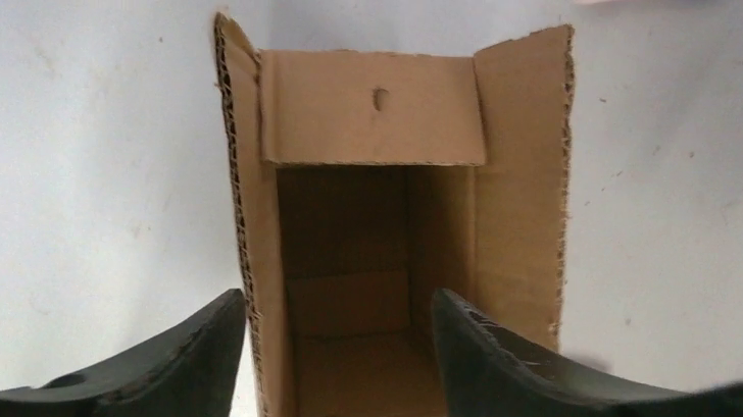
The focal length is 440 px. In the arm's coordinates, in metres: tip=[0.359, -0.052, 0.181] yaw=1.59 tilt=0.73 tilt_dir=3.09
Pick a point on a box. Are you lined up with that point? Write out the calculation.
Box: pixel (398, 150)
Going straight down, the gripper lands at: (325, 232)
Error right in the picture ≈ 0.027 m
Error up in the picture ≈ 0.051 m
Picture right, in the arm's axes = (cos(yaw), sin(yaw)) = (cos(1.59), sin(1.59)) = (-0.019, 1.000)
Picture up, in the arm's axes = (-sin(yaw), cos(yaw)) = (-1.000, -0.019)
Move = error right · picture right + error up · picture up = 0.027 · (-0.019, 1.000) + 0.051 · (-1.000, -0.019) = (-0.052, 0.026) m
Goal = tip + move = (0.359, -0.052) + (-0.052, 0.026) = (0.307, -0.026) m
Length of the move = √((-0.052)² + 0.026²) = 0.058 m
Lined up (within 0.02 m)? 0.058 ≥ 0.02, so no
